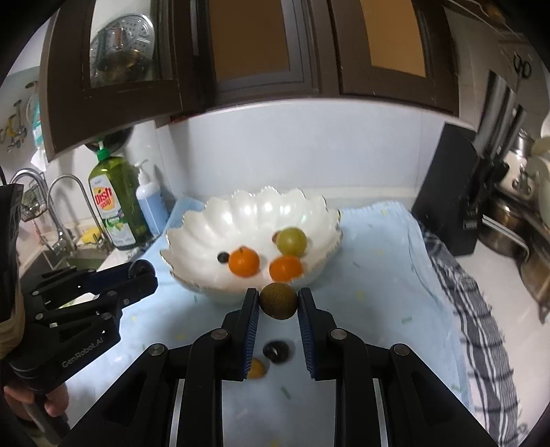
Operator: What is the depth value of pixel (x=155, y=179)?
Robot: approx. 44 cm
Operator: What distance is pixel (x=176, y=284) from the camera at?
Robot: approx. 31 cm
Operator: Now find how far pixel (x=377, y=254) is from pixel (x=419, y=315).
Robot: approx. 13 cm
Operator: From the camera, how far is pixel (x=419, y=315)?
Robot: approx. 21 cm
Operator: From where this photo was taken, how far away is pixel (x=377, y=254)?
Robot: approx. 33 cm
